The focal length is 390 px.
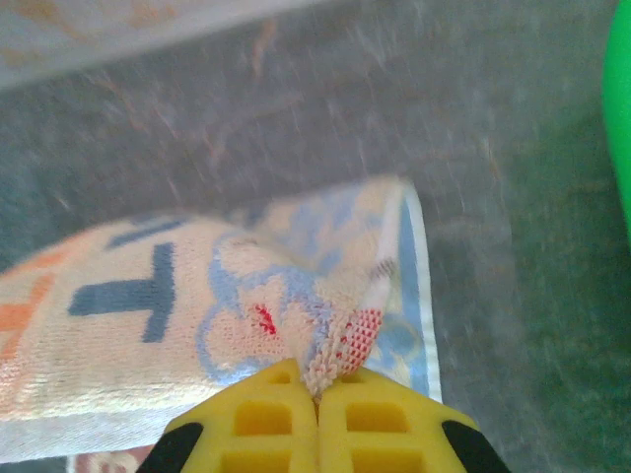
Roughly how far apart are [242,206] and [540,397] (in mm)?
196

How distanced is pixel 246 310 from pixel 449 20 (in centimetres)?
20.1

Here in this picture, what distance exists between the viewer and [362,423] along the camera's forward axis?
7.2cm

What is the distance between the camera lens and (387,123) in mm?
223

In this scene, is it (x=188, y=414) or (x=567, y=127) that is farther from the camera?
(x=567, y=127)

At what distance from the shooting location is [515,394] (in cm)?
19.3

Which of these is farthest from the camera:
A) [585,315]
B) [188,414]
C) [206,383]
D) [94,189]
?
[94,189]

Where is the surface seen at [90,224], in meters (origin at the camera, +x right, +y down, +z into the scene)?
(-0.171, -0.007, 0.285)

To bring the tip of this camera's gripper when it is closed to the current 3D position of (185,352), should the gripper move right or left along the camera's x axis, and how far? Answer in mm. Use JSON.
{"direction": "left", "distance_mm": 41}

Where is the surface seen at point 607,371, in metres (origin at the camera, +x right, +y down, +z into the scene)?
(0.137, 0.066, 0.182)

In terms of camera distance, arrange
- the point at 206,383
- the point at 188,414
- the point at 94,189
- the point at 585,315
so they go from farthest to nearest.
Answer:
the point at 94,189 → the point at 585,315 → the point at 206,383 → the point at 188,414

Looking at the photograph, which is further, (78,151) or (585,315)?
(78,151)

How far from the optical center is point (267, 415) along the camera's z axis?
72 mm

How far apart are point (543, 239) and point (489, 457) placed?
169mm

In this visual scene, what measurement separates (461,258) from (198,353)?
0.477ft

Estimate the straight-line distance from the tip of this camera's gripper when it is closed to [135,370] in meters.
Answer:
0.062

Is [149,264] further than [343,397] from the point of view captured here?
Yes

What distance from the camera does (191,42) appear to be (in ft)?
0.888

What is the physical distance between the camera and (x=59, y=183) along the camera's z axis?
29.7 cm

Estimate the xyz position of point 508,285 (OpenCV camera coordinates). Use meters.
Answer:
(0.097, 0.027, 0.198)

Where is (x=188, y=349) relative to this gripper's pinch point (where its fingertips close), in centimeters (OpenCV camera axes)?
(-4.0, 0.0, 2.4)

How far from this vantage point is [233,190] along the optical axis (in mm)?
250

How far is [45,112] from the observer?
1.012 ft

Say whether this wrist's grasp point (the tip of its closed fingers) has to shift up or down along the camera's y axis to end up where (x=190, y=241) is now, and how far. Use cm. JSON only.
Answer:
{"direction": "up", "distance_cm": 3.2}

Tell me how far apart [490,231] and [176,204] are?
0.198 metres

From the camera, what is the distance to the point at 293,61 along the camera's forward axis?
24.4cm

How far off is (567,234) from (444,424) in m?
0.168
